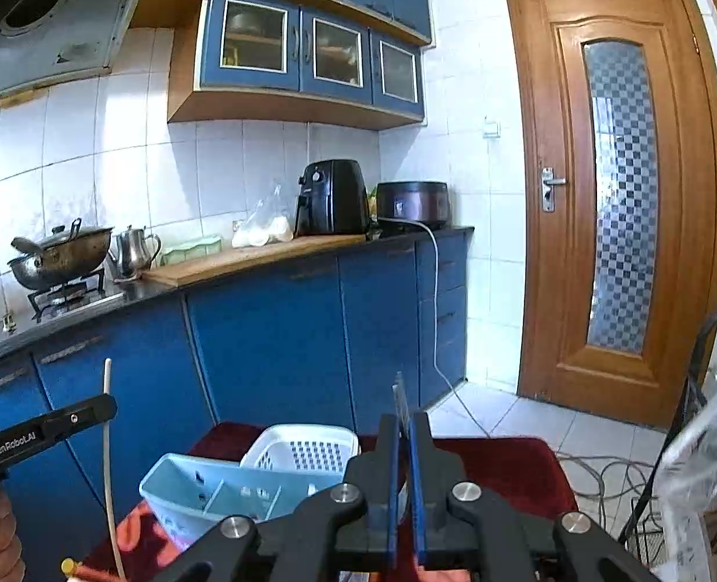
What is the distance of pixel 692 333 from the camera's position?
0.89 meters

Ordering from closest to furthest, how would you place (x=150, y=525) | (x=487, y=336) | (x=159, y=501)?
(x=159, y=501)
(x=150, y=525)
(x=487, y=336)

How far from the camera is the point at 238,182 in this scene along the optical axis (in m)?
1.29

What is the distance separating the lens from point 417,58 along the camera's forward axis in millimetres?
1460

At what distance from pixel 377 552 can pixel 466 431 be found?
1432mm

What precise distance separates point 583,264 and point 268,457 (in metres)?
1.31

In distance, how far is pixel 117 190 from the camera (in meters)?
0.97

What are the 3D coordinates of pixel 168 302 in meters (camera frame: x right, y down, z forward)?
(-0.416, 0.014, 0.699)

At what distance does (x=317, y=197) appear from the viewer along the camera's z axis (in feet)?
4.08

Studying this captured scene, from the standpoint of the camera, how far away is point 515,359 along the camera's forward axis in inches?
59.54

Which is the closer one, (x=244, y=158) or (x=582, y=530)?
(x=582, y=530)

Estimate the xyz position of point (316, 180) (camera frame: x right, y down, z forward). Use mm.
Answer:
(-156, -393, 1222)

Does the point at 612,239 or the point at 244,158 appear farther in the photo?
the point at 244,158

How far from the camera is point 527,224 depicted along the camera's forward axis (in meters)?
1.32

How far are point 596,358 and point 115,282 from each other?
179.3 cm

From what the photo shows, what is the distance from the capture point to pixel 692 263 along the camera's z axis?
86.3cm

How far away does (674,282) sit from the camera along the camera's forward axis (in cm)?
93.0

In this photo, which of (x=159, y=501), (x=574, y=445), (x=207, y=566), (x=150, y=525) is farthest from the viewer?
(x=574, y=445)

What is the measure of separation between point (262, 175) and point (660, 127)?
5.105ft

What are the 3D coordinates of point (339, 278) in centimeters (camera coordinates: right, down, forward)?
(-5.5, -3.8, 105.3)

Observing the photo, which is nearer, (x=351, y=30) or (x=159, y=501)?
(x=159, y=501)

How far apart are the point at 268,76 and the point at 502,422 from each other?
5.225 feet

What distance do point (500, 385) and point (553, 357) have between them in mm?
341
